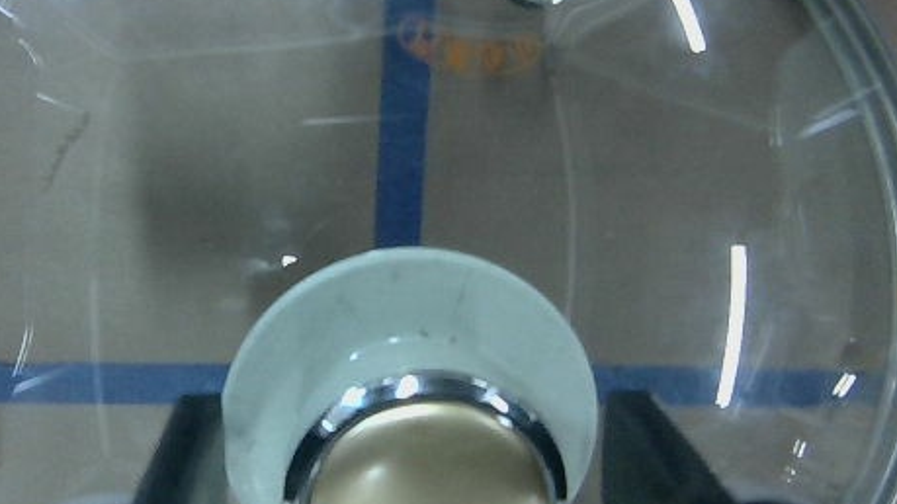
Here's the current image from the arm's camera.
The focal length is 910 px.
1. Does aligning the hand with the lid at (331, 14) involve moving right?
No
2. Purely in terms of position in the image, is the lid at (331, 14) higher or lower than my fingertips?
The lid at (331, 14) is higher in the image.
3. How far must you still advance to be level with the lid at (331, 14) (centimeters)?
It's 3.8 cm.
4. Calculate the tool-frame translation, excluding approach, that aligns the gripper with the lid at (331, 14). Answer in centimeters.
Shift 1.6 cm to the left and 7.3 cm up.
